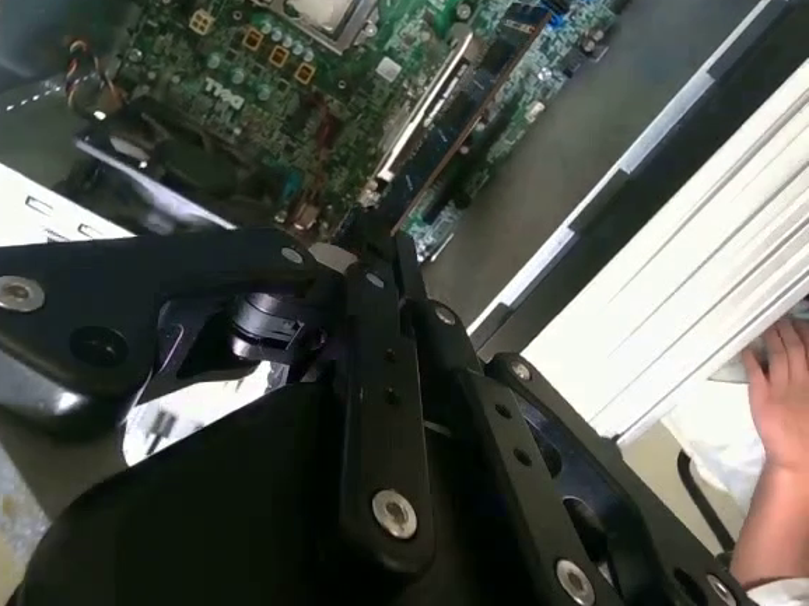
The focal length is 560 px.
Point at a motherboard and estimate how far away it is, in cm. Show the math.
Pixel: (371, 70)
Edges: (128, 96), (550, 96)
Apparent size = 550 - 128 = 422 px
Actual size ≈ 26.6 cm
Depth = focal length · actual size / apparent size = 560 · 26.6 / 422 = 35.3 cm
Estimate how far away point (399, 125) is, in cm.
30.7
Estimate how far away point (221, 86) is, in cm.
35.7
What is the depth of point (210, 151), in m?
0.307
